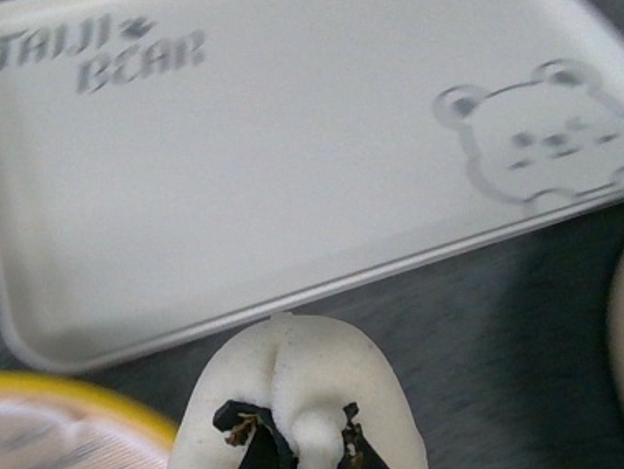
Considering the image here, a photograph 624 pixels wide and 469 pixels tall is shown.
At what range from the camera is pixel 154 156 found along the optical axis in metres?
0.356

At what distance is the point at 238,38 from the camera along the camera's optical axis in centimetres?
41.9

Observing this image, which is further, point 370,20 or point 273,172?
point 370,20

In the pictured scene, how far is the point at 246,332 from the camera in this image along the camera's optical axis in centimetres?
10.9

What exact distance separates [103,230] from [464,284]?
0.588 feet

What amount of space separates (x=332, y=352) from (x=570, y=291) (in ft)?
0.846

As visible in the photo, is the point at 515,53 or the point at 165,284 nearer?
the point at 165,284

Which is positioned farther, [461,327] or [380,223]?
[380,223]

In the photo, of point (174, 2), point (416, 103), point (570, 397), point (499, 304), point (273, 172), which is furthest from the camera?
point (174, 2)

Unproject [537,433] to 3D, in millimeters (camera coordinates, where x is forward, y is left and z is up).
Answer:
(282, -95, -84)

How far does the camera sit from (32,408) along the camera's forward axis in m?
0.218

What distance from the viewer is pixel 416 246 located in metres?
0.336

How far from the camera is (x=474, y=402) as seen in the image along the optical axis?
0.288 m

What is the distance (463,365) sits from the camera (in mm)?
298

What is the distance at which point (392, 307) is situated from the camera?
313mm

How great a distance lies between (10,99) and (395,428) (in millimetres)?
344

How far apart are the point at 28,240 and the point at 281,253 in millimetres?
125

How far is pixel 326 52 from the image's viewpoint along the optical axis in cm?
42.0

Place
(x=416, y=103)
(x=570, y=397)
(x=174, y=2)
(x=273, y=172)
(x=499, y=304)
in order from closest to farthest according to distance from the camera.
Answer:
(x=570, y=397) < (x=499, y=304) < (x=273, y=172) < (x=416, y=103) < (x=174, y=2)

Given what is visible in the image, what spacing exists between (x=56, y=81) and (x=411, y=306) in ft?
0.792

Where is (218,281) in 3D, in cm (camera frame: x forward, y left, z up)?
(31.2, 4.5, -2.3)

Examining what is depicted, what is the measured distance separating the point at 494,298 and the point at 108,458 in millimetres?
193

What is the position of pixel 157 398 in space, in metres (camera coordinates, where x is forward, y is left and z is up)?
(0.271, 0.066, -0.070)
